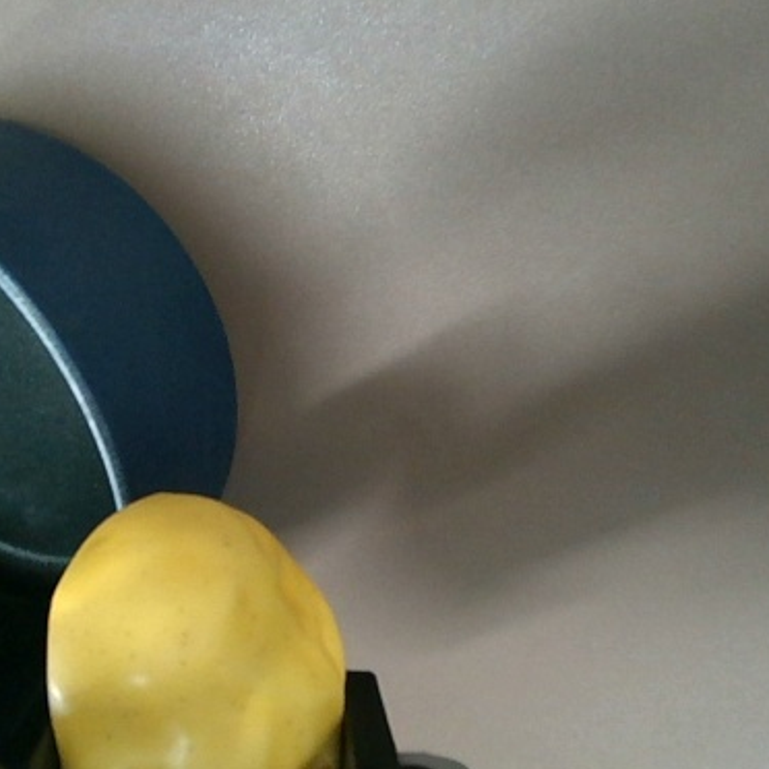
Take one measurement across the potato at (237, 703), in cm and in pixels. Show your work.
Physical size ≈ 5.1 cm
Edges: (48, 703), (344, 703)
Size in the image = 344 − 48 = 296 px
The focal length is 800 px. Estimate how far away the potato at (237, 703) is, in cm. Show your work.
Distance = focal length × physical size ÷ size in the image = 800 × 5.1 ÷ 296 = 13.8 cm
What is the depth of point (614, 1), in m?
0.18
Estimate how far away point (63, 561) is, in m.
0.28
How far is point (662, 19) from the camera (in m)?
0.18
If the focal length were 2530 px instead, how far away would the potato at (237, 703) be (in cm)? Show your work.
Distance = focal length × physical size ÷ size in the image = 2530 × 5.1 ÷ 296 = 43.6 cm
